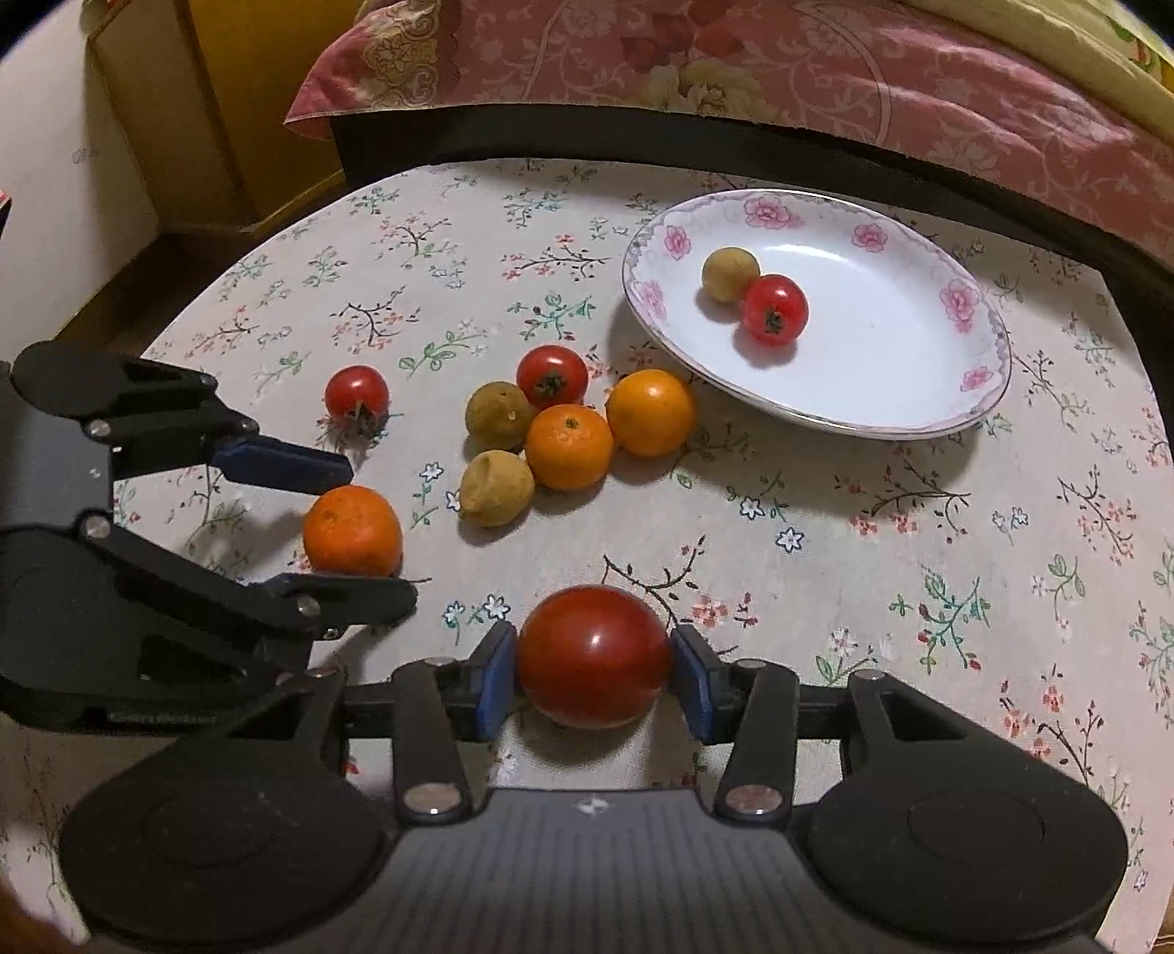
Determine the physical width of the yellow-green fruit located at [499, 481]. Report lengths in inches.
1.0 inches.
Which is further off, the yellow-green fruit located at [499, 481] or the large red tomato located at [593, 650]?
The yellow-green fruit.
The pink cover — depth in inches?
9.1 inches.
